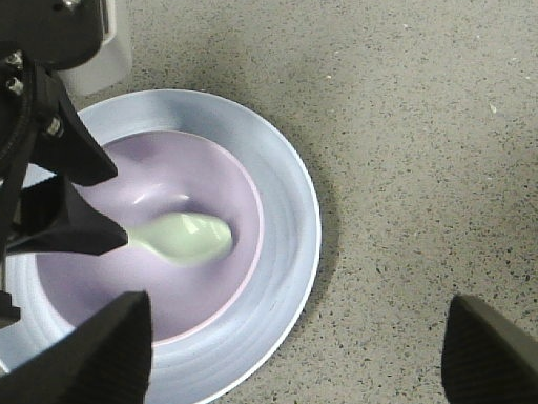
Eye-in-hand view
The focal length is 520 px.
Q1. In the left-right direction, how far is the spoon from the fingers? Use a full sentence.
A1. Compared with the fingertips, the spoon sits off to the side by 0.072m to the left.

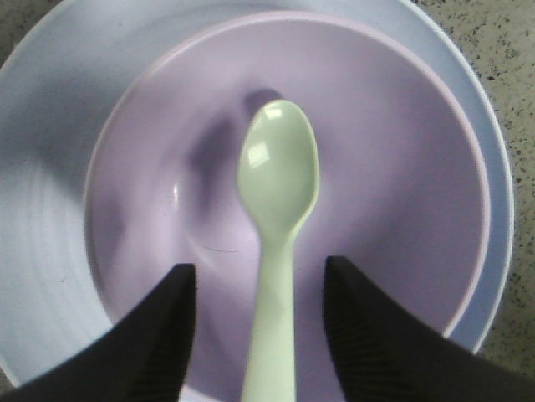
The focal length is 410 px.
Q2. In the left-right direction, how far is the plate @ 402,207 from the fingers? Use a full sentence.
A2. Compared with the fingertips, the plate @ 402,207 sits off to the side by 0.058m to the right.

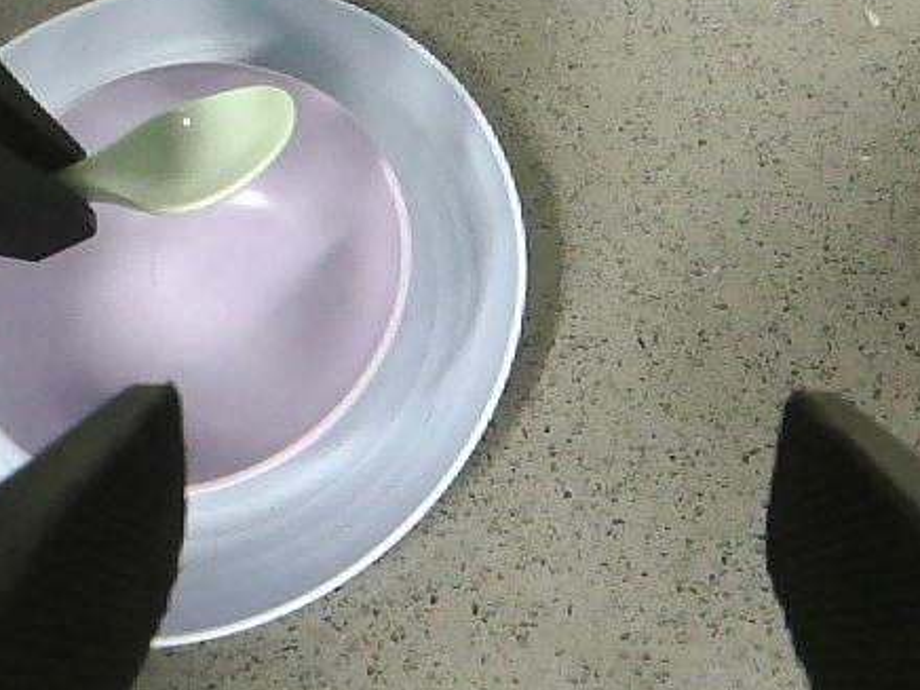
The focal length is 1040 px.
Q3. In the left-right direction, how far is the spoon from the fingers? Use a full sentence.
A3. Compared with the fingertips, the spoon sits off to the side by 0.073m to the left.

